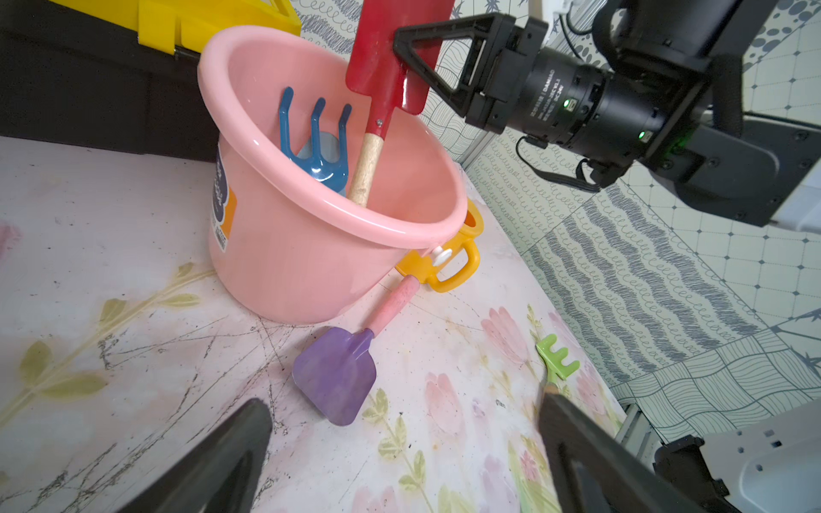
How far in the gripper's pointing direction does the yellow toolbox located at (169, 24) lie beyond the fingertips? 8.3 inches
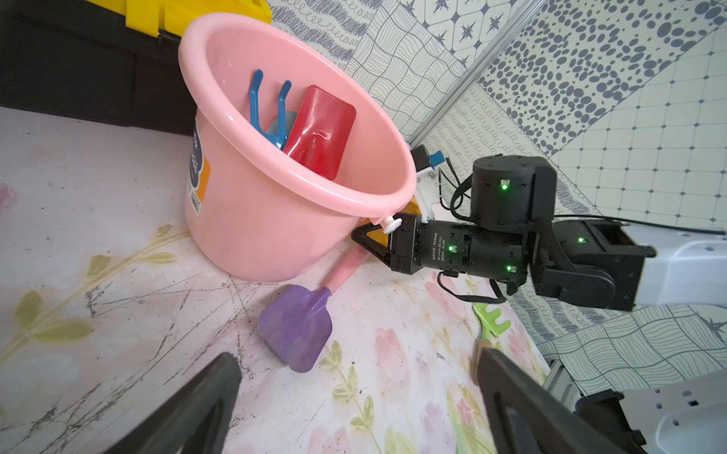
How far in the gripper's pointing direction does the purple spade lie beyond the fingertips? 5.6 inches
